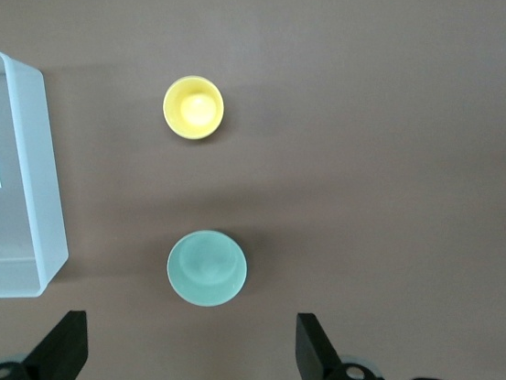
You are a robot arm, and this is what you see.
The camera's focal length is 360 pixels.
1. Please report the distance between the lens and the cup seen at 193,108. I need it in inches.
Roughly 21 inches.
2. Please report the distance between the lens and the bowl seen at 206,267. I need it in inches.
Roughly 23 inches.
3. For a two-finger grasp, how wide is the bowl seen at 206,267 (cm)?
I'd put it at 13 centimetres.
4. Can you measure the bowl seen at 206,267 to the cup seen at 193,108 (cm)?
Roughly 26 centimetres in a straight line.
